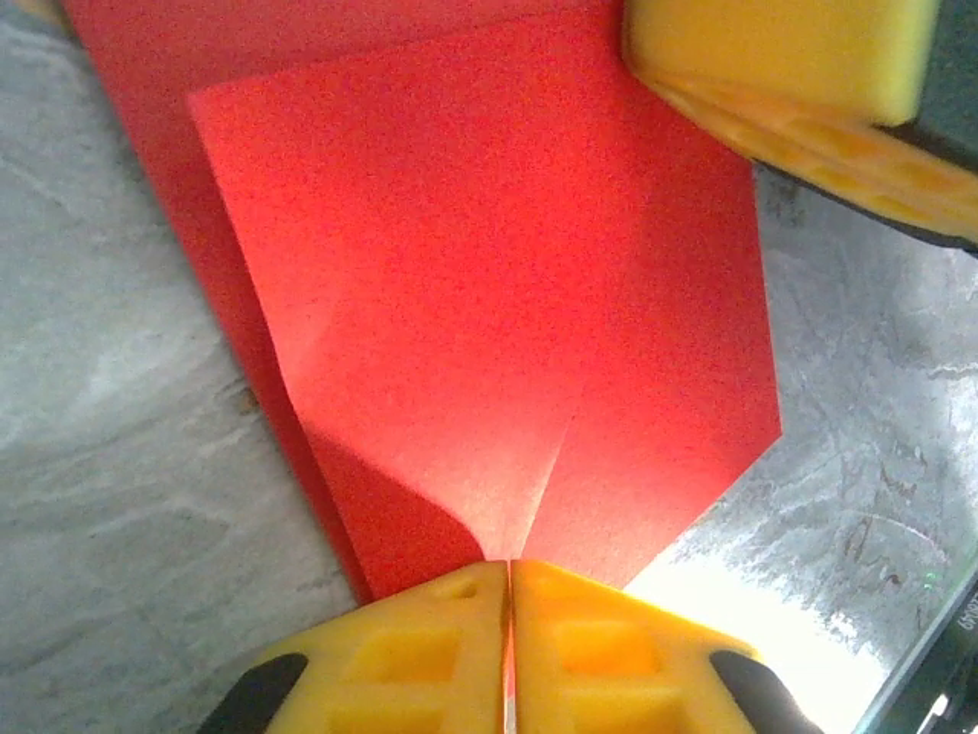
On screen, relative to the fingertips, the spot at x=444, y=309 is higher.
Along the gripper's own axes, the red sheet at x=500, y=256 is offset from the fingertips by 0.0 inches left, 1.9 inches up and 0.5 inches forward.
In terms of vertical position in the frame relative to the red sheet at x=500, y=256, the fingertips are further down.
